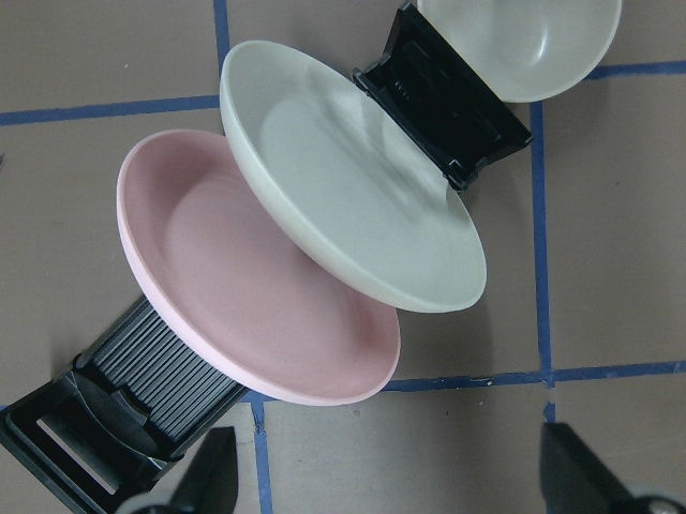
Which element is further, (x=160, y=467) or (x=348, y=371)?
(x=160, y=467)

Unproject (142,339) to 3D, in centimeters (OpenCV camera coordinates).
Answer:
(-16.2, 6.5, 39.6)

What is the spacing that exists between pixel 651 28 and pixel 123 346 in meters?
0.483

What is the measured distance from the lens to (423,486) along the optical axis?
419 millimetres

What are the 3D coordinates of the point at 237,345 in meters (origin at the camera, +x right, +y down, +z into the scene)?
(-0.055, 0.044, 0.253)

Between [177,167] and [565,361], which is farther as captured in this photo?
[565,361]

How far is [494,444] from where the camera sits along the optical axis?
415mm

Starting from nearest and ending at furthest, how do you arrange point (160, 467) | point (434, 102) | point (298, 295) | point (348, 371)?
point (348, 371) → point (298, 295) → point (434, 102) → point (160, 467)

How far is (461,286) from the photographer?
29.5 centimetres

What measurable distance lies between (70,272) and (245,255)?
0.187 metres

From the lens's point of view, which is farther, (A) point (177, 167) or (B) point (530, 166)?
(B) point (530, 166)

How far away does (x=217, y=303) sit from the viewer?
0.266 metres

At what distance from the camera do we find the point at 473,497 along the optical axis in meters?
0.419

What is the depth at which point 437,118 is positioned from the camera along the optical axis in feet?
1.194

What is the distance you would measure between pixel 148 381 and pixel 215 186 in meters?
0.179

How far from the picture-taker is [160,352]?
39.7cm

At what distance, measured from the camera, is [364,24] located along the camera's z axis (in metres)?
0.385

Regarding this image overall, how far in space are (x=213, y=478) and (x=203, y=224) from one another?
200 millimetres

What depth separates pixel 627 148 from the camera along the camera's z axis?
392 millimetres

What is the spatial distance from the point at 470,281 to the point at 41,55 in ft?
1.213

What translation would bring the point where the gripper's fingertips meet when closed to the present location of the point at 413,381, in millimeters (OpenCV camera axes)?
(43, 44, 250)

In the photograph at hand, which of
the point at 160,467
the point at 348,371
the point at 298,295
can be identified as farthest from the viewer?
the point at 160,467

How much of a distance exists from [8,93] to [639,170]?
504 mm

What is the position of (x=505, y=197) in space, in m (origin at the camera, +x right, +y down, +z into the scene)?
(0.127, -0.049, 0.397)

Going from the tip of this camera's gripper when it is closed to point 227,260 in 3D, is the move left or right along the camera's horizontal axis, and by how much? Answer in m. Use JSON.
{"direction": "left", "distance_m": 0.083}

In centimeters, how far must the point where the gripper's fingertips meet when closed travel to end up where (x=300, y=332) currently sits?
14.8

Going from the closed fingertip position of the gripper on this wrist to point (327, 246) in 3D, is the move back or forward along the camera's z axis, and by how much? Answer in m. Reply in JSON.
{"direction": "forward", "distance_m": 0.051}
